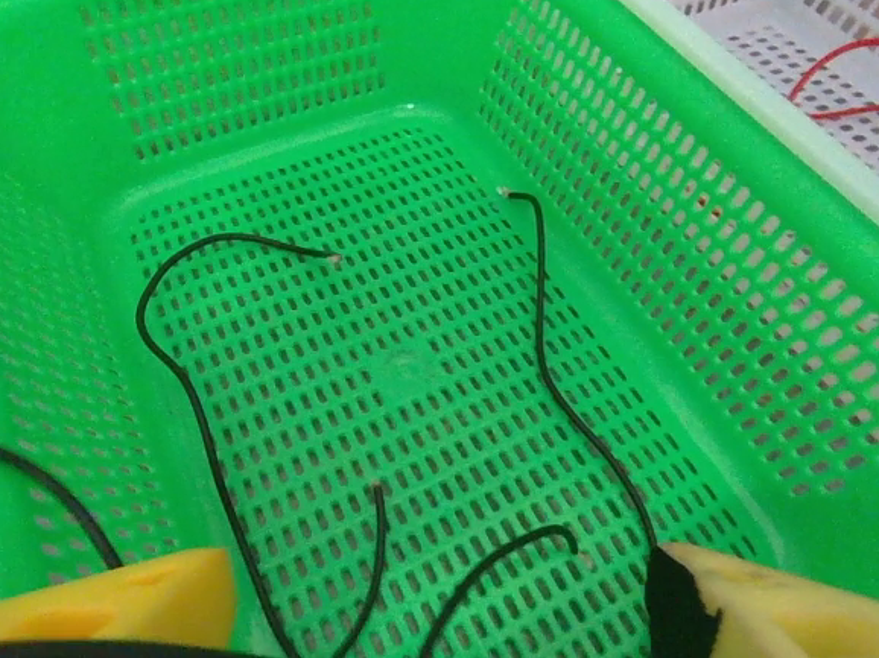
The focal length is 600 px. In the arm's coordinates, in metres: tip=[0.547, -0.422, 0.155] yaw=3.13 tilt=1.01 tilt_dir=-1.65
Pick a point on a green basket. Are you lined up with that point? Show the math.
Green basket: pixel (730, 312)
Spot straight below the gripper: (401, 654)
Error right in the picture ≈ 0.121 m
Error up in the picture ≈ 0.112 m
Picture right, in the arm's axes = (cos(yaw), sin(yaw)) = (cos(3.13), sin(3.13)) = (-1.000, 0.012)
Picture up, in the arm's axes = (-sin(yaw), cos(yaw)) = (-0.012, -1.000)
Move = error right * picture right + error up * picture up = 0.121 * (-1.000, 0.012) + 0.112 * (-0.012, -1.000) = (-0.122, -0.111) m
New position = tip + move = (0.547, -0.422) + (-0.122, -0.111) = (0.425, -0.533) m
Distance to move = sqrt((-0.122)^2 + (-0.111)^2) = 0.165 m
Lined up (within 0.02 m)? 0.165 >= 0.02, so no
